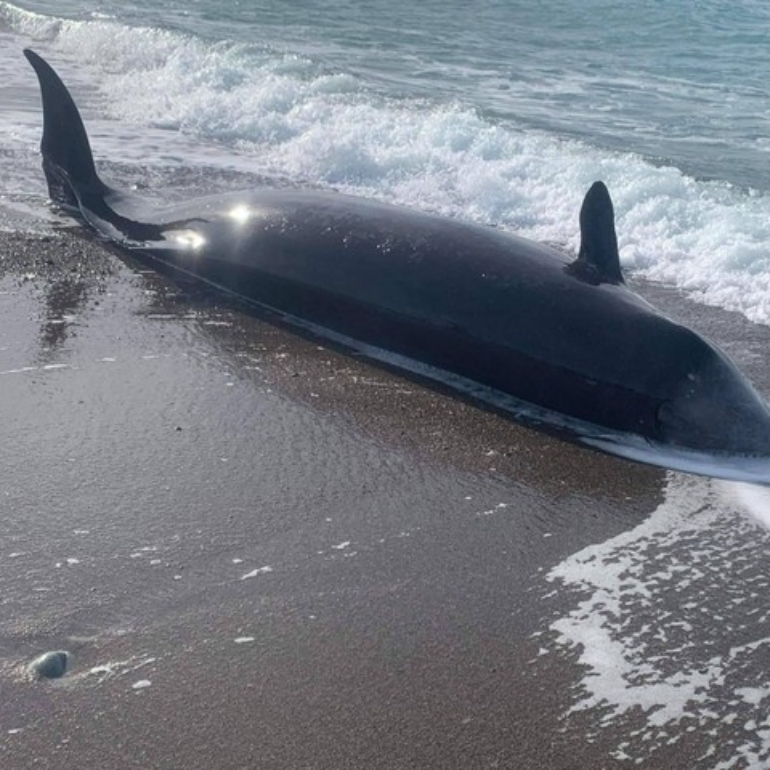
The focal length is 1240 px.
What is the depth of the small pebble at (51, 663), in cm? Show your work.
Opposite edges: (29, 665), (68, 665)
Physical span: about 11.8 cm
Apparent span = 68 - 29 = 39 px
Distance from the camera = focal length * physical span / apparent span = 1240 * 11.8 / 39 = 375.2 cm
